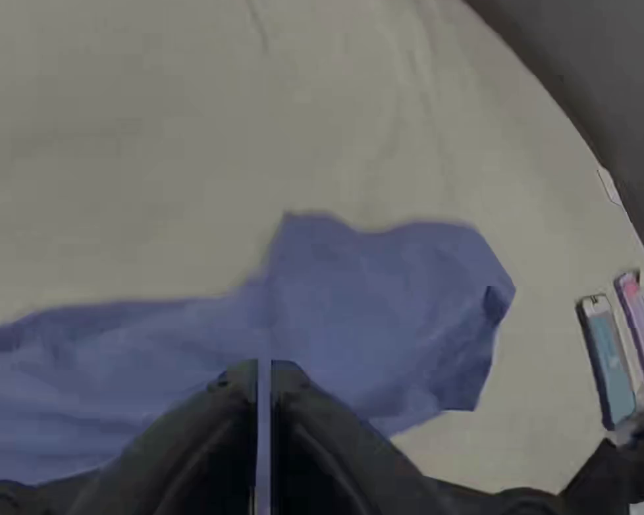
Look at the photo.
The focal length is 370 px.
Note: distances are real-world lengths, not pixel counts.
Pixel 512,460 and pixel 16,266 sit about 41.0cm from each other.
In camera coordinates, pixel 242,32 has a depth of 37.1cm.
For pixel 512,460 versus pixel 455,175, closer to the camera is pixel 512,460.
Comparing how far pixel 233,72 and pixel 362,60 are from the camera, the nearer is pixel 233,72.
Measured in 3D, the distance from pixel 362,60 to pixel 452,424 is 41.7cm.
From the viewpoint of this photo, pixel 452,424 is 26.8cm away.
As the crow flies, pixel 455,175 to pixel 233,72 is 26.4cm.
